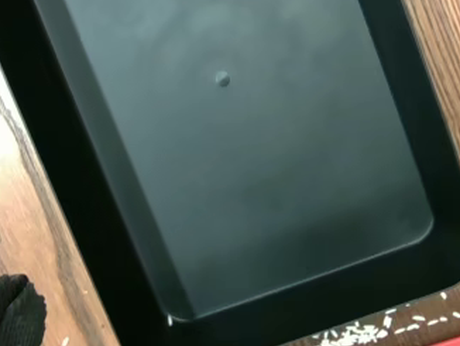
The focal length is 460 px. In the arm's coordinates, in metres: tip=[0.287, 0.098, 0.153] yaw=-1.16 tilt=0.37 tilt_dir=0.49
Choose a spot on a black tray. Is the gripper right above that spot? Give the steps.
Black tray: at (243, 144)
Going straight down, the gripper lands at: (270, 172)
Gap right in the picture ≈ -0.015 m
Gap up in the picture ≈ 0.015 m
Picture right, in the arm's axes = (cos(yaw), sin(yaw)) = (cos(-1.16), sin(-1.16)) = (0.399, -0.917)
Picture up, in the arm's axes = (-sin(yaw), cos(yaw)) = (0.917, 0.399)
Move = gap right · picture right + gap up · picture up = -0.015 · (0.399, -0.917) + 0.015 · (0.917, 0.399) = (0.008, 0.020) m
New position = tip + move = (0.287, 0.098) + (0.008, 0.020) = (0.295, 0.118) m
Distance to move = √(0.008² + 0.020²) = 0.022 m
Lined up (within 0.02 m)? 0.022 ≥ 0.02, so no
